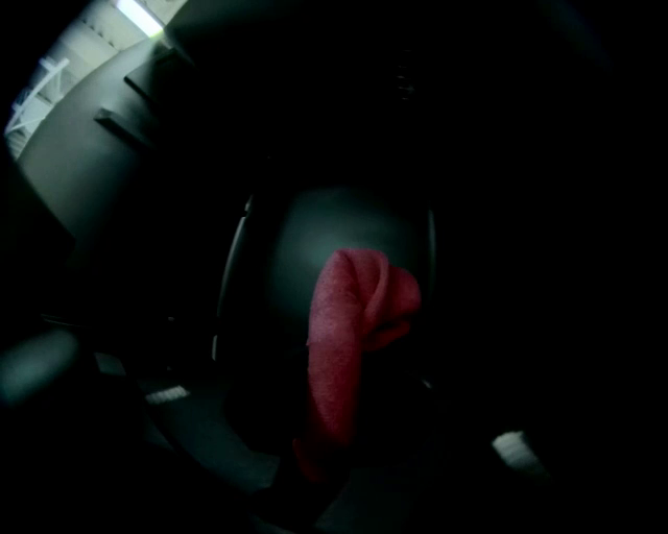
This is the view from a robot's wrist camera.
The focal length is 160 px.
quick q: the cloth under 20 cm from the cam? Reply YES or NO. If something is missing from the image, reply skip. YES
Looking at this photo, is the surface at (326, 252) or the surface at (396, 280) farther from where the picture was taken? The surface at (326, 252)
